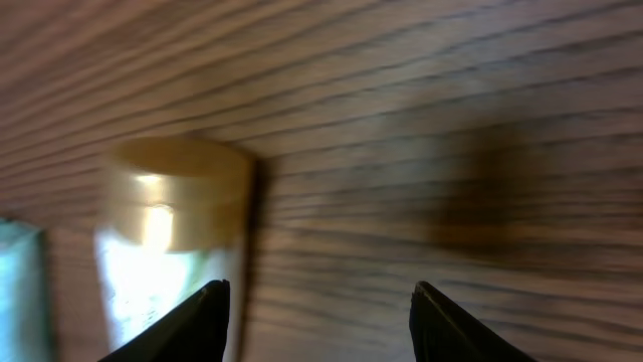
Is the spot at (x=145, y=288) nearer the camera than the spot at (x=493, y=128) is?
Nope.

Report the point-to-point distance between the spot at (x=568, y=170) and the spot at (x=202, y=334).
approx 11.2 centimetres

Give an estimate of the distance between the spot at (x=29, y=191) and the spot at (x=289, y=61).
18.4 centimetres or so.

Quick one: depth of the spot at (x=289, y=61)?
Depth: 12.4 centimetres.

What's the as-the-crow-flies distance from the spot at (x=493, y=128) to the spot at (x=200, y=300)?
Estimated: 9.9 centimetres.

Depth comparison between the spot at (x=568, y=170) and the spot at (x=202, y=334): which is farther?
The more distant is the spot at (x=568, y=170).

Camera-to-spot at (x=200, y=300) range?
Approximately 7.8 centimetres.

